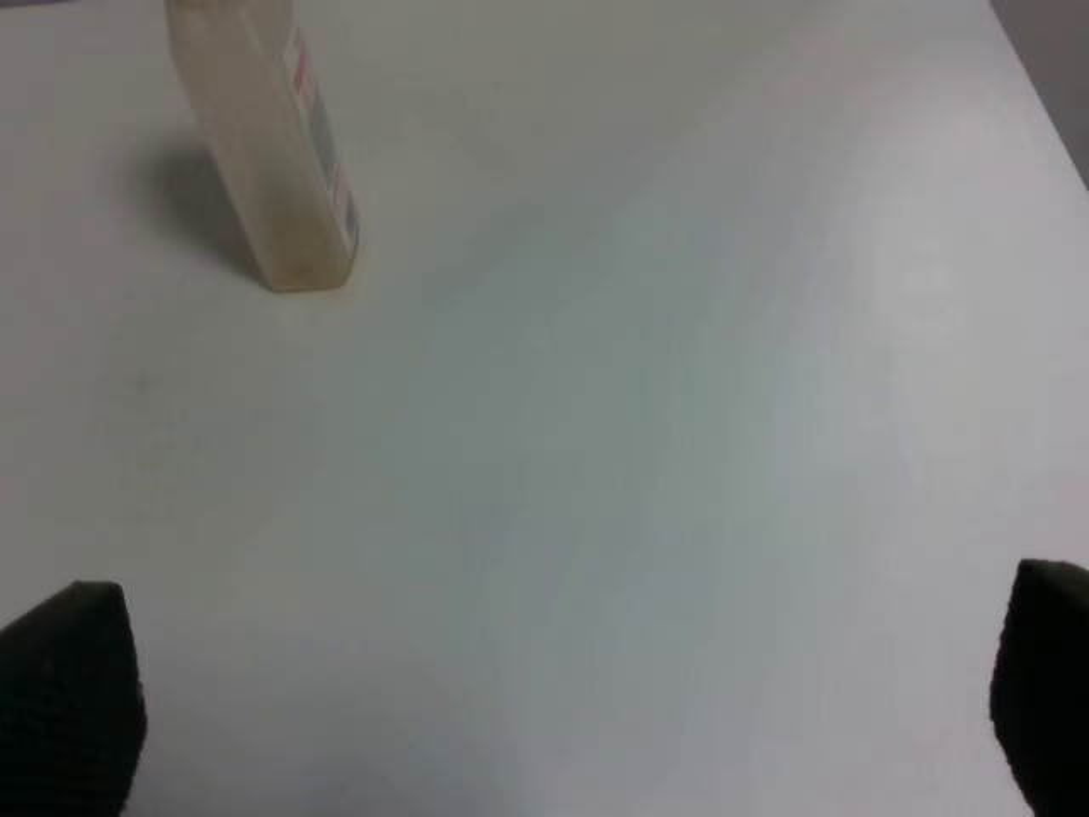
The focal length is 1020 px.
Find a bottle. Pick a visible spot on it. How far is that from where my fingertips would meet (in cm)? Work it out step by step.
Where the fingertips would meet: pixel (580, 678), depth ~ 12.0 cm
Bottle: pixel (273, 155), depth ~ 44.2 cm
Ahead = object depth - fingertip depth = 44.2 - 12.0 = 32.2 cm
Right of the fingertips ~ -11.9 cm
Down from the fingertips ~ -14.2 cm
Straight-line distance = sqrt(ahead**2 + right**2 + down**2) = sqrt(32.2**2 + (-11.9)**2 + (-14.2)**2) = 37.1 cm
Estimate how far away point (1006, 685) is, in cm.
12.1
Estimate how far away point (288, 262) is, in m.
0.497
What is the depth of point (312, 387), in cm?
48.2
